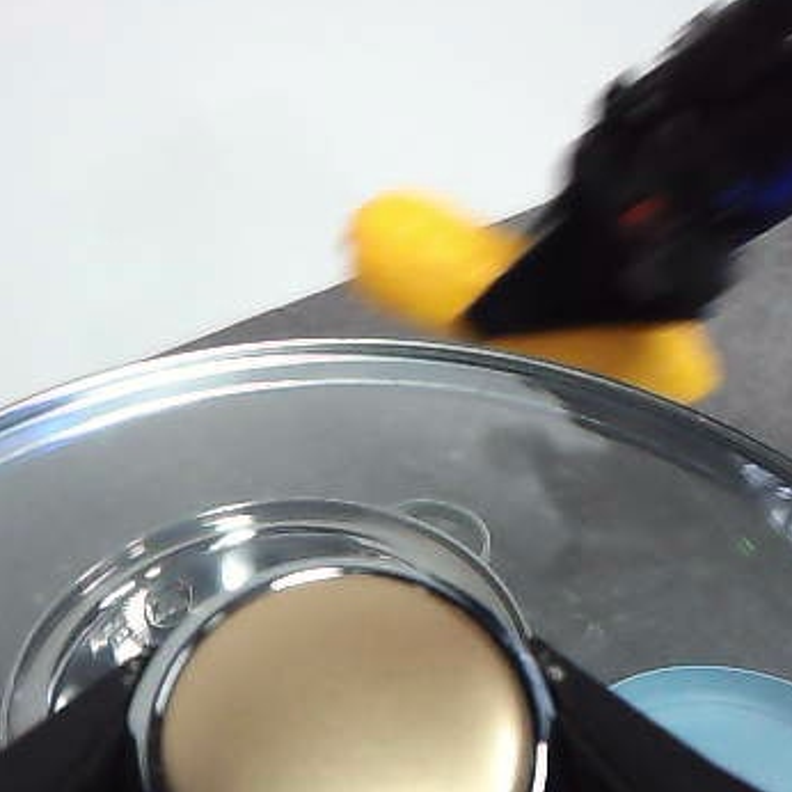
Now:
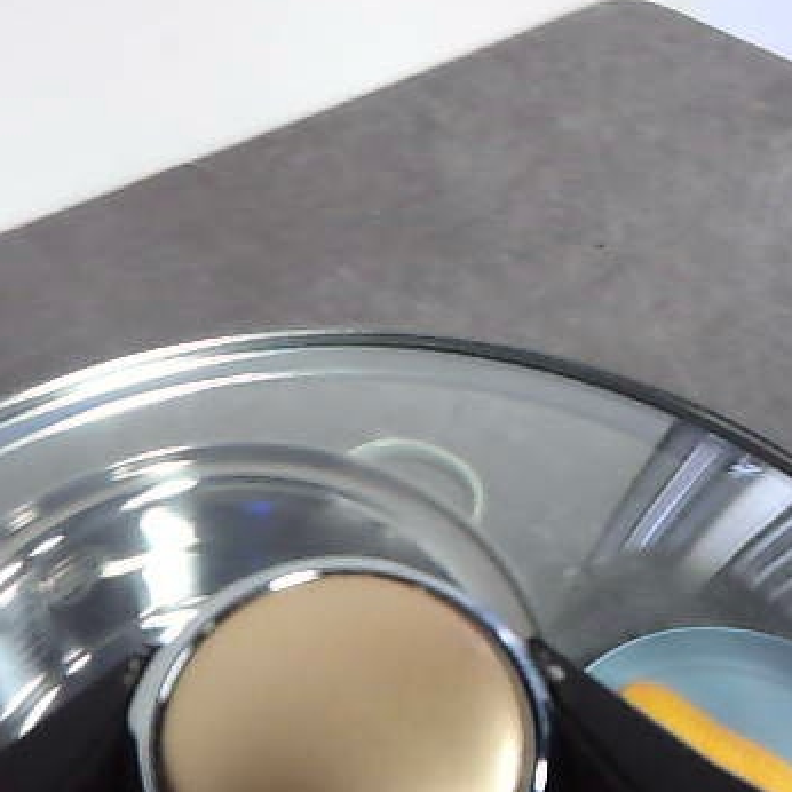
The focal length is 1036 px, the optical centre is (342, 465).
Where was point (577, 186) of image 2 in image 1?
hidden
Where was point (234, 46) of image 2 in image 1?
[317, 212]
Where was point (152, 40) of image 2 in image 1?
[249, 208]
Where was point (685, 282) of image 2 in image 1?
[708, 392]
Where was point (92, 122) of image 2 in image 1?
[199, 275]
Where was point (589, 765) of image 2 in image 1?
on the gripper
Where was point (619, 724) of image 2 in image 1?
on the gripper
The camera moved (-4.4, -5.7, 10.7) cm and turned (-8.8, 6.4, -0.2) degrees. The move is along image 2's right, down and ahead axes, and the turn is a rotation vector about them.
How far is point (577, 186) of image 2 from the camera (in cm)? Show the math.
Same point in image 1: hidden, so can't triangulate
Depth ~ 83.6 cm
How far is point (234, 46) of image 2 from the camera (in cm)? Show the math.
Same point in image 1: (317, 212)
Lens distortion: small
Corrected for the turn = (317, 212) rotated by (8.8, -6.4, 0.2) degrees = (197, 32)
Parallax in x = 197 - 234 = -37 px
Pixels from centre = 197 - 342 = -145 px
Depth = (focal length * move right - pixels from centre * move ahead) / parallax = (1036 * (-4.4) - (-145) * 10.7) / (-37) = (-4558.4 - (-1551.5)) / (-37) = -3006.9 / (-37) = 81.3 cm
